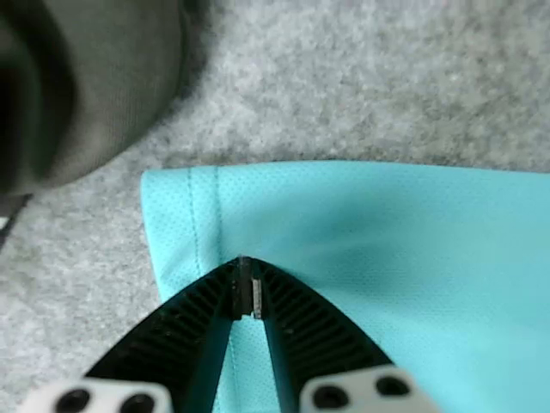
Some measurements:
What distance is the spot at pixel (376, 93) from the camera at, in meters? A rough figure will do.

0.10 m.

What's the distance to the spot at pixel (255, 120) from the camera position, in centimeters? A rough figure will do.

10 cm.

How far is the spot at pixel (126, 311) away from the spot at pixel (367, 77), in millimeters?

99 mm.

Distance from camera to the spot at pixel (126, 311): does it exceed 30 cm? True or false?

False.

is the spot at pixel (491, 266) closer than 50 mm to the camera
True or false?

False.

